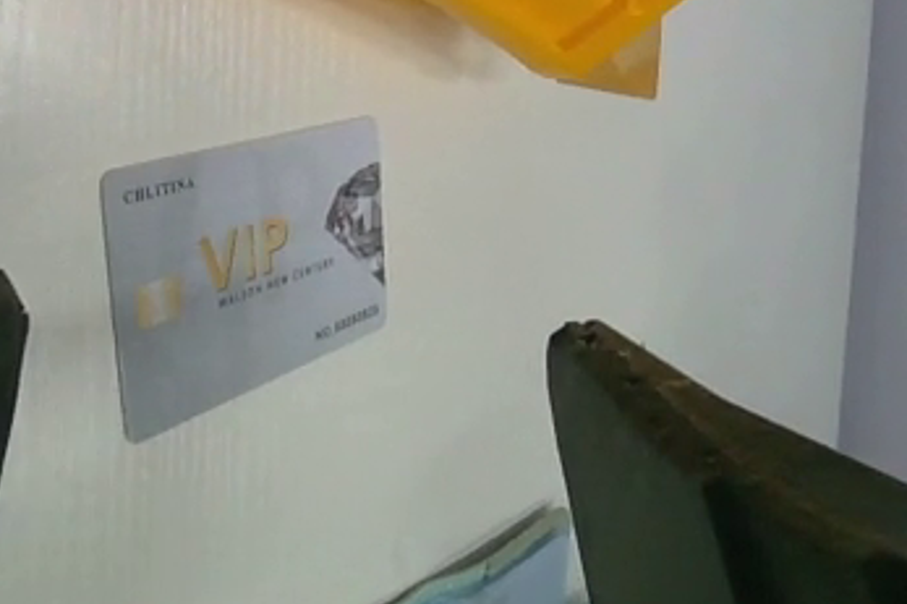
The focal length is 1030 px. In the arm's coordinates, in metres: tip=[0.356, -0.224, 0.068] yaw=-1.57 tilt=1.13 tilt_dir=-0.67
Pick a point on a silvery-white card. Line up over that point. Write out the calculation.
Silvery-white card: pixel (249, 244)
Spot straight below the gripper: (62, 307)
Error right in the image ≈ 0.048 m
Error up in the image ≈ 0.007 m
Image right, in the arm's axes = (cos(yaw), sin(yaw)) = (cos(-1.57), sin(-1.57)) = (0.001, -1.000)
Image up, in the arm's axes = (-sin(yaw), cos(yaw)) = (1.000, 0.001)
Move = error right * image right + error up * image up = 0.048 * (0.001, -1.000) + 0.007 * (1.000, 0.001) = (0.007, -0.048) m
New position = tip + move = (0.356, -0.224) + (0.007, -0.048) = (0.363, -0.272) m
Distance to move = sqrt(0.007^2 + (-0.048)^2) = 0.049 m
Lined up to begin with (within 0.02 m)? 0.049 >= 0.02, so no
